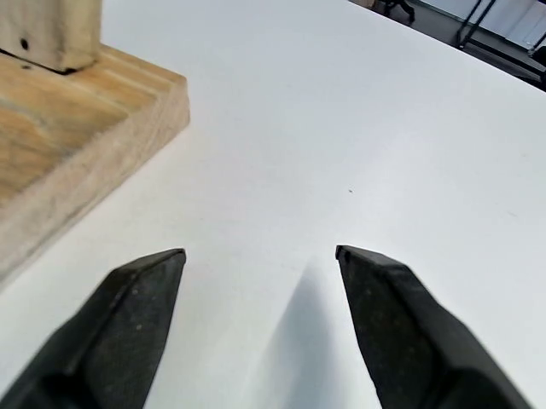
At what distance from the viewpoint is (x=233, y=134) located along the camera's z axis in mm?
153

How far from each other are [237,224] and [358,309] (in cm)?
6.3

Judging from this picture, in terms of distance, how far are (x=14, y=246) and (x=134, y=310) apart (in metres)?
0.059

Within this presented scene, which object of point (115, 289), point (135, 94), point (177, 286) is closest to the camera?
point (115, 289)

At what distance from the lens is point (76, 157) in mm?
98

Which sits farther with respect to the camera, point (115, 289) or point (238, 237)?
point (238, 237)

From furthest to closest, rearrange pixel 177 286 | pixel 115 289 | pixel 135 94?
pixel 135 94 > pixel 177 286 > pixel 115 289

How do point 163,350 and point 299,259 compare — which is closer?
point 163,350

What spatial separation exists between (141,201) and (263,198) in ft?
0.186

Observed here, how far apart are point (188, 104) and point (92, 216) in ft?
0.266

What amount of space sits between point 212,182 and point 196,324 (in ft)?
0.225

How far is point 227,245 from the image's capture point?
0.371 ft

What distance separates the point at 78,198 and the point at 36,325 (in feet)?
0.159

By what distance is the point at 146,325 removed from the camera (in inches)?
2.78

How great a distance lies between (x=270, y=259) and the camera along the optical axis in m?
0.113

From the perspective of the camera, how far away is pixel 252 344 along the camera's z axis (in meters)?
0.093

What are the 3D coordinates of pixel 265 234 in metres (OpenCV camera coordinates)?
(-0.002, 0.004, 0.120)

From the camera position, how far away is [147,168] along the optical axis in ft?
0.426

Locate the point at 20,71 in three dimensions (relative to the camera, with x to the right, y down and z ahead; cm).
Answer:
(-11.8, -7.3, 11.9)

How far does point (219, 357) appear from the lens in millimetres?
89

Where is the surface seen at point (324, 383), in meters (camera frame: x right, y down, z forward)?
(0.019, 0.056, 0.091)

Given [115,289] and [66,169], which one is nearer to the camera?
[115,289]

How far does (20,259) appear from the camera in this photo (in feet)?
0.297
